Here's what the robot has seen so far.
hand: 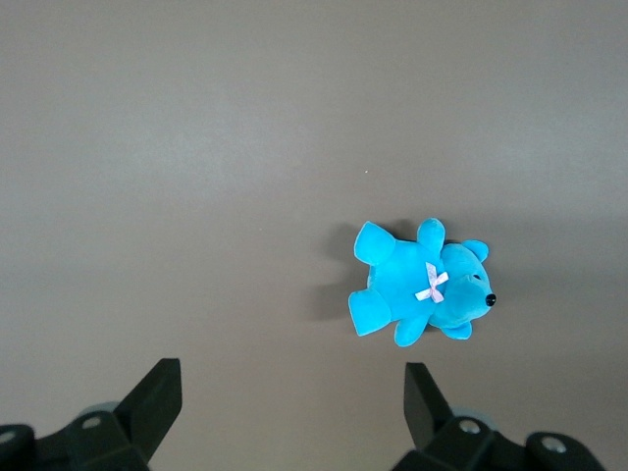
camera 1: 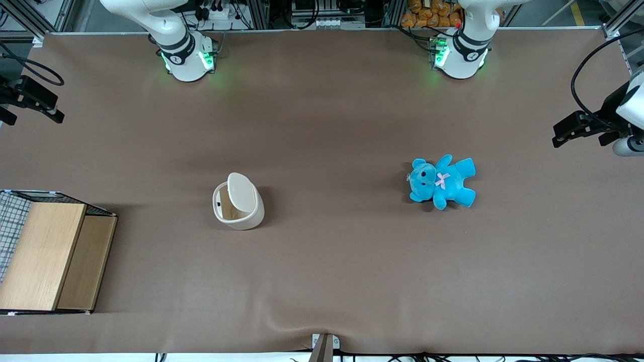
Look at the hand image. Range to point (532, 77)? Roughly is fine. 49 cm
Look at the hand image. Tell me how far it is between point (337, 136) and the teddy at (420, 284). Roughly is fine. 23 cm
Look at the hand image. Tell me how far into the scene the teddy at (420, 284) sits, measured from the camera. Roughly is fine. 50 cm
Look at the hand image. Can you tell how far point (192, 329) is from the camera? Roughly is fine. 57 cm
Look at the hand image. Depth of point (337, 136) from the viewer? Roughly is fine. 52 cm
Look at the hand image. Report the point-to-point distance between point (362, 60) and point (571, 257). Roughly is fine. 40 cm
